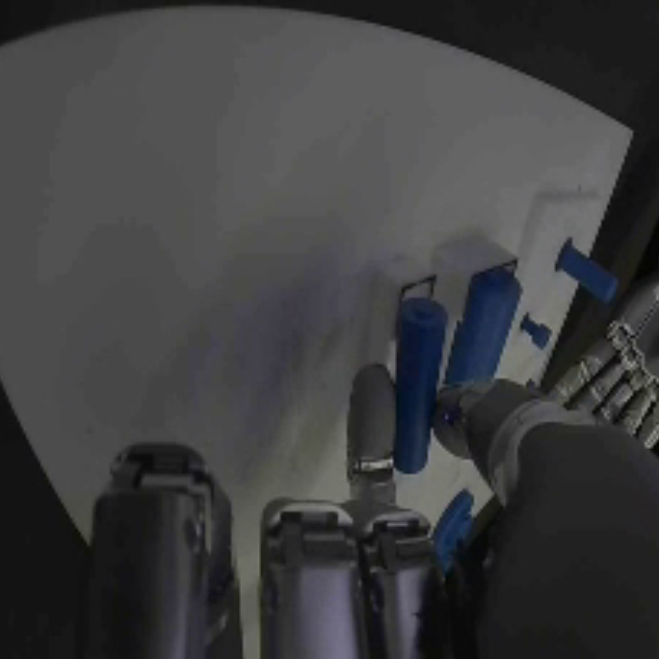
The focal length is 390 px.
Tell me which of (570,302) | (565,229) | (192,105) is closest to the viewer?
(192,105)

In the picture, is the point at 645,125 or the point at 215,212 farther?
the point at 645,125

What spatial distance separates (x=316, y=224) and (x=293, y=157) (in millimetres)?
19

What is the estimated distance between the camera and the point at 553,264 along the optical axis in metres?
0.243

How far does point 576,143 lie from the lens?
205 mm

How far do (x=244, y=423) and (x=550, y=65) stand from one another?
185 mm

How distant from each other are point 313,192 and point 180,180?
0.127 feet

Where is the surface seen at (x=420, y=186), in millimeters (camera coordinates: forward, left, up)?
(142, -31, 43)

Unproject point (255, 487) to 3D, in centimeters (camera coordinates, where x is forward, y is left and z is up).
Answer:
(14.3, 2.9, -4.5)

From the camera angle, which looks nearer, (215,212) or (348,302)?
(215,212)

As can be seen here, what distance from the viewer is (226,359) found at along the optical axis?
0.116 m

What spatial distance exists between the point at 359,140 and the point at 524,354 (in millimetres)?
230

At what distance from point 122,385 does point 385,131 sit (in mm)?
95

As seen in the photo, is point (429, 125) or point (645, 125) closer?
point (429, 125)

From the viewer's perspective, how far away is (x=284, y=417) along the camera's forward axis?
5.54 inches

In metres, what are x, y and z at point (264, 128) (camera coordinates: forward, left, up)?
(0.099, 0.018, 0.041)

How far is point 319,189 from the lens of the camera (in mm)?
116

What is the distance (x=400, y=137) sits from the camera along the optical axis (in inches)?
5.00

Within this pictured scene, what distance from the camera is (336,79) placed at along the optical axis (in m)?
0.106

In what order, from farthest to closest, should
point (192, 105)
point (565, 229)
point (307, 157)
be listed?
point (565, 229)
point (307, 157)
point (192, 105)

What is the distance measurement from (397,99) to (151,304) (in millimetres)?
85

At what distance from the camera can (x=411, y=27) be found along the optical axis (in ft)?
0.369

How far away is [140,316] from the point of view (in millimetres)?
95
